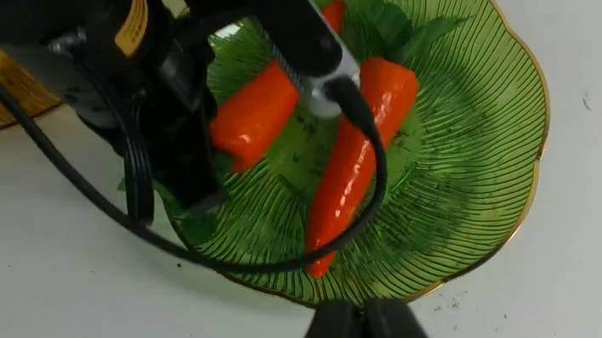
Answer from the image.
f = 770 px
Say whether the green plate at (473, 92) is located less than 830 millimeters from the camera that shot this.
=> yes
Estimate depth: the spot at pixel (388, 133). In mm, please.
=> approx. 470 millimeters
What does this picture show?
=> A black gripper with a cable is held over a green, leaf-patterned plate with bright red-orange, pepper- or carrot-like items and green leaves on it.
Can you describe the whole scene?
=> A green plate with a wavy, gold-colored rim sits on a white surface with a few dark specks, holding long red-orange items that look like peppers or carrots, along with some green leaves. Black gripper parts and a looping black cable cover much of the left side of the view, and another dark piece shows at the bottom edge. Part of an amber-brown object is visible at the far left.
